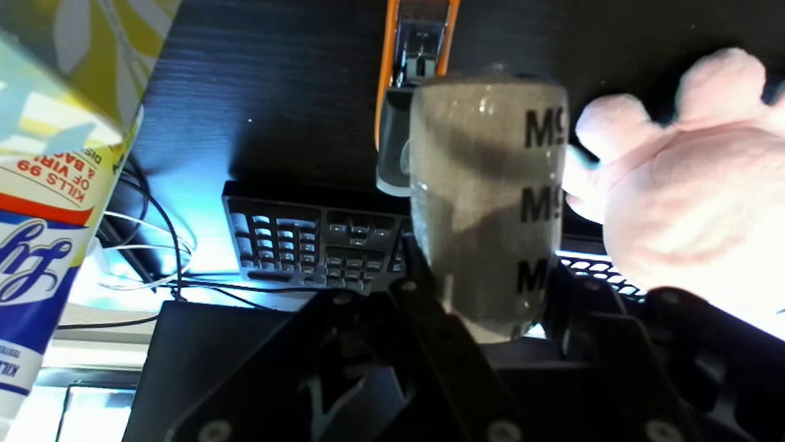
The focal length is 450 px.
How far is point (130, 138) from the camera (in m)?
0.28
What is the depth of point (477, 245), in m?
0.14
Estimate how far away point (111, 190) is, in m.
0.27
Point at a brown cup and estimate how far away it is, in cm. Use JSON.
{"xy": [484, 183], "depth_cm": 13.0}
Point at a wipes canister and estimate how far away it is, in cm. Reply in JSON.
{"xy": [37, 264], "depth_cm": 21.1}
